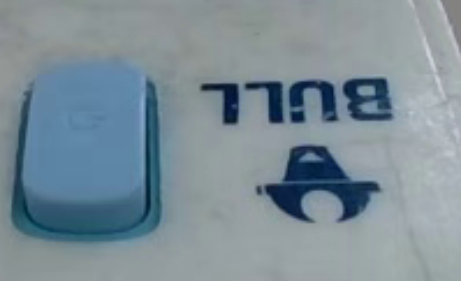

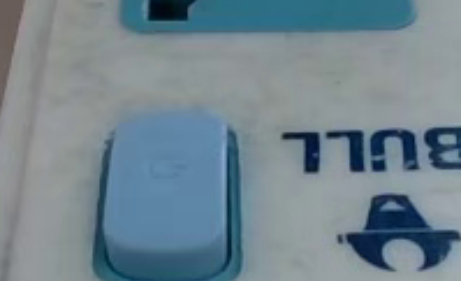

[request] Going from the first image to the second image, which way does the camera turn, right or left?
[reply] left
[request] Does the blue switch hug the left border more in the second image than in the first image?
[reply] no
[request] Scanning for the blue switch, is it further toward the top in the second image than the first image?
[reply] no
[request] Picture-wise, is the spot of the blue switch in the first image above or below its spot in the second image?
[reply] above
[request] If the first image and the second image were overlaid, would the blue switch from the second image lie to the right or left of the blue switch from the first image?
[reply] right
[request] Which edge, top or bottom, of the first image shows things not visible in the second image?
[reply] bottom
